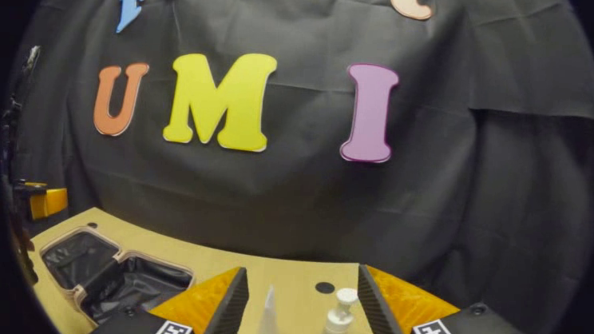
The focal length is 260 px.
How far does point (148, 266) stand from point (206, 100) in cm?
61.2

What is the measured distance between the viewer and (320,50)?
2.539 ft

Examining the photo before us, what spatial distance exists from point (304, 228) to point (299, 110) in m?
0.442

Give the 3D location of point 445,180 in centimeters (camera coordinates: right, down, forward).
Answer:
(52.8, 5.0, 82.6)

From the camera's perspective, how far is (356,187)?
846 millimetres

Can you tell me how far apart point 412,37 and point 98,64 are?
1256 mm

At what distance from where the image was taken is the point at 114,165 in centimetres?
87.8

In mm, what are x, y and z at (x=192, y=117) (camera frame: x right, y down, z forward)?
(-351, -193, 820)

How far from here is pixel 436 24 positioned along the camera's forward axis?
0.743m

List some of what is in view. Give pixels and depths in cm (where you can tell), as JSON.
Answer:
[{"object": "white pump bottle", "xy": [336, 323], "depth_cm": 38.0}, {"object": "white tapered tube", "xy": [267, 319], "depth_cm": 41.3}, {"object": "tabletop", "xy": [326, 286]}]

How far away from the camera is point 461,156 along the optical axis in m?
0.814

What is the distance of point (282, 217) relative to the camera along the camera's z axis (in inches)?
34.27

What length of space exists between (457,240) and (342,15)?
3.379 feet

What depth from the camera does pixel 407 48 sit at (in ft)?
2.482

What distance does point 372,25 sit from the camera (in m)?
0.758
